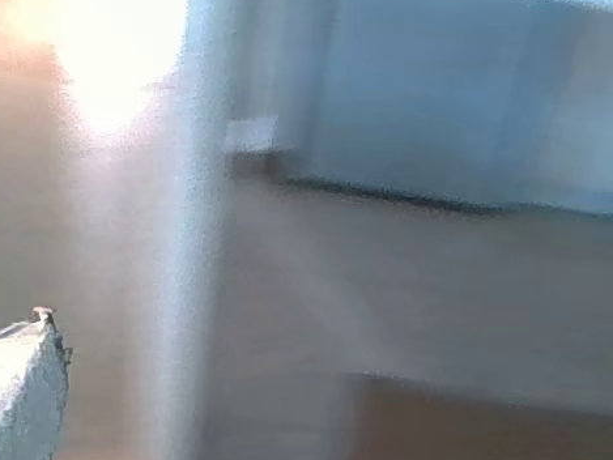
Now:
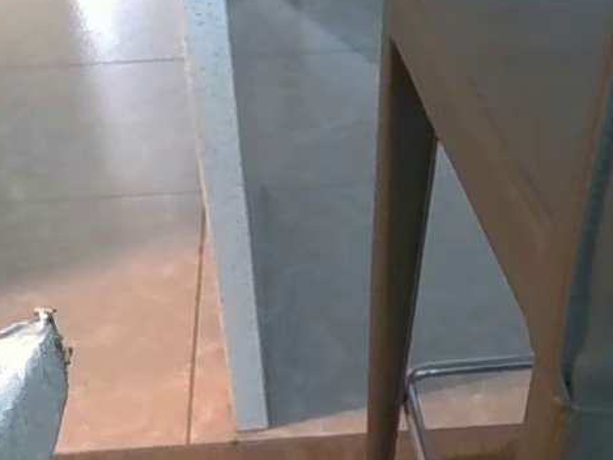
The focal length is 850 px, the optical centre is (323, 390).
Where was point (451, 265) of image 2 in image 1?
out of view
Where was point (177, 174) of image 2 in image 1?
[126, 383]
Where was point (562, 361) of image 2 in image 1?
out of view
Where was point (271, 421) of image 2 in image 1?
out of view
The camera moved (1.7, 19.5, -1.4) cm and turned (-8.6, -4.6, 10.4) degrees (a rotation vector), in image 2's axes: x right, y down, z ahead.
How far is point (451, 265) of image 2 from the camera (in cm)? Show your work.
Same point in image 1: out of view, so can't triangulate
Depth by eye ≈ 125.9 cm
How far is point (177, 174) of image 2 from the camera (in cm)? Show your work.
Same point in image 1: (126, 383)
Lens distortion: small
With the camera's turn undone = (126, 383) rotated by (8.6, 4.6, -10.4) degrees = (185, 286)
Parallax in y = 286 - 174 = 112 px
Pixels from centre = 286 - 390 = -104 px
Depth = (focal length · move down - pixels from centre · move ahead) / parallax = (850 · 19.5 - (-104) · (-1.4)) / 112 = (16575 - 145.6) / 112 = 16429.4 / 112 = 146.7 cm
